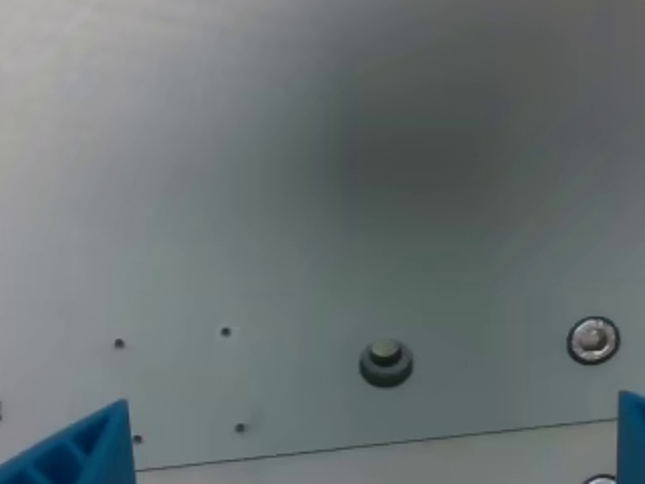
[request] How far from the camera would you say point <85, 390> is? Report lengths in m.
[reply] About 0.417 metres
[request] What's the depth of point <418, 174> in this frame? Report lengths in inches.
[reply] About 15.5 inches
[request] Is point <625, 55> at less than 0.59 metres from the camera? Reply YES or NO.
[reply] YES
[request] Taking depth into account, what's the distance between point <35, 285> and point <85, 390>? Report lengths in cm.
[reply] About 4.0 centimetres
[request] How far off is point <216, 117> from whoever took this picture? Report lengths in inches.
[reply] About 15.2 inches
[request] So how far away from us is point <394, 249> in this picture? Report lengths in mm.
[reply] About 400 millimetres
